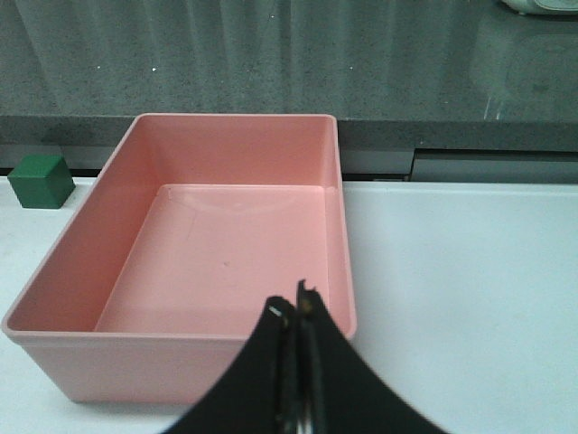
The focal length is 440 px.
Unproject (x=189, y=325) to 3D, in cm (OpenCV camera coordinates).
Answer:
(-9.2, 11.2, 42.1)

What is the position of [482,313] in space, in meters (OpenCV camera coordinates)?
(0.190, 0.103, 0.433)

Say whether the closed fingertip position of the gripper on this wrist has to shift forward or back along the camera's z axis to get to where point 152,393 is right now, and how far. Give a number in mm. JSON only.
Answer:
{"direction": "forward", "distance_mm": 233}

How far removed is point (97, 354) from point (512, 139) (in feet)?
1.67

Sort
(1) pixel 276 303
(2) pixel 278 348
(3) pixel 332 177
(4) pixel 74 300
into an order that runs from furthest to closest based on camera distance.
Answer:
(3) pixel 332 177
(4) pixel 74 300
(1) pixel 276 303
(2) pixel 278 348

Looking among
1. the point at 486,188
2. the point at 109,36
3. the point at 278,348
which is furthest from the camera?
the point at 109,36

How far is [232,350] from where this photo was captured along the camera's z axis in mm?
301

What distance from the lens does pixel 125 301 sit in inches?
17.47

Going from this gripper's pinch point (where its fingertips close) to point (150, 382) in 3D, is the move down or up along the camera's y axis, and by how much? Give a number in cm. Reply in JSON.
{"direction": "down", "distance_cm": 10.1}

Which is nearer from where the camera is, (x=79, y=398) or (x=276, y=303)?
(x=276, y=303)

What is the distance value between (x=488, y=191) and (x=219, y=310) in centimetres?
38.1

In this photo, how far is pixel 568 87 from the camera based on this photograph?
0.61m

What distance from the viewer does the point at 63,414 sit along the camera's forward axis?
0.36 metres

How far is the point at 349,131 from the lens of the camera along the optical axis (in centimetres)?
55.8

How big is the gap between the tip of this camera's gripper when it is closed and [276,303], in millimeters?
8

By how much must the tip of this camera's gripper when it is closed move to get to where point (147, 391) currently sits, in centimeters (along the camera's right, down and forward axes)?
(-11.0, 11.1, 23.0)

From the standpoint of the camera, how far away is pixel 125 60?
701 millimetres

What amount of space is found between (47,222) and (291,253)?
30.2 cm

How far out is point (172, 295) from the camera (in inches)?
17.70

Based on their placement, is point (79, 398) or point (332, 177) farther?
point (332, 177)

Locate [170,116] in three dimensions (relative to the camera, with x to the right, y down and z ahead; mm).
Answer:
(-140, -109, 538)

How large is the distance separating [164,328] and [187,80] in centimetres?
37.3

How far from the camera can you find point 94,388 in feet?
1.14

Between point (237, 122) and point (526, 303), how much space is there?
0.37 m

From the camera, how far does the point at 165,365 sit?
1.045 ft

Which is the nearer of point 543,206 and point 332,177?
point 332,177

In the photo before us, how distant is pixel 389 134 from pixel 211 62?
311mm
